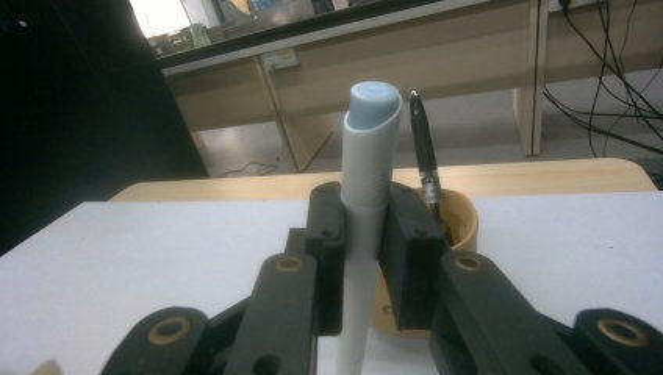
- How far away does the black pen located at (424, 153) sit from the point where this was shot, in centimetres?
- about 21.9 centimetres
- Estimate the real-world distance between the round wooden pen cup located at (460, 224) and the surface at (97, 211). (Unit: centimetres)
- about 57.2 centimetres
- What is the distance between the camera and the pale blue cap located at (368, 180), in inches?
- about 3.3 inches
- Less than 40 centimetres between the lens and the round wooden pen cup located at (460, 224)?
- yes
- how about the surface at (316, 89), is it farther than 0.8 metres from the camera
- yes
